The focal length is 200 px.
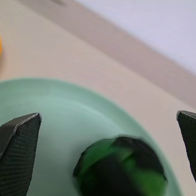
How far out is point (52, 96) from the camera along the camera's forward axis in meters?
0.20

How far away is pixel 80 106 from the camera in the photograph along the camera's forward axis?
21.4 cm

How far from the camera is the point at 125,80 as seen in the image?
0.33 metres

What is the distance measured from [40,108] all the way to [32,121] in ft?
0.34

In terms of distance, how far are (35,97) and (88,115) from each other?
5.7 cm

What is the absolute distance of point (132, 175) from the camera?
11.2 centimetres

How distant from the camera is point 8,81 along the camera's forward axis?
178 mm

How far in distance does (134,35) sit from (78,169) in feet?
1.47

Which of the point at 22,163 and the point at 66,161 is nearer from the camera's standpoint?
the point at 22,163

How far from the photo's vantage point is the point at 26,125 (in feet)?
0.27

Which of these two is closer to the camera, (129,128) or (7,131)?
(7,131)

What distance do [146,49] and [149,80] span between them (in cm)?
16.7

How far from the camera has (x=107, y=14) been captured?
49.9 cm

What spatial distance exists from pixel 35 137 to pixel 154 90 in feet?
0.94

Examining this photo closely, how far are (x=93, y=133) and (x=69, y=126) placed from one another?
0.02 meters

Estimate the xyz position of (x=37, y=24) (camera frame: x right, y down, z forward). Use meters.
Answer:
(-0.098, -0.120, 0.332)

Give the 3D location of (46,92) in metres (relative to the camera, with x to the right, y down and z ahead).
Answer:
(-0.051, -0.005, 0.201)

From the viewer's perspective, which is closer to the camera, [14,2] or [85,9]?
[14,2]

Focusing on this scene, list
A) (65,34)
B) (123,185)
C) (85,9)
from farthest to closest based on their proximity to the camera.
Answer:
(85,9)
(65,34)
(123,185)

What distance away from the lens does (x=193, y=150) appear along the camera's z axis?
0.292 feet

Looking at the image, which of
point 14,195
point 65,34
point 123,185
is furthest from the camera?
point 65,34

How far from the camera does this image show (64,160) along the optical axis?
6.17 inches

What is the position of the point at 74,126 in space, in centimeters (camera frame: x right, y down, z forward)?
(-2.3, 2.8, 19.5)
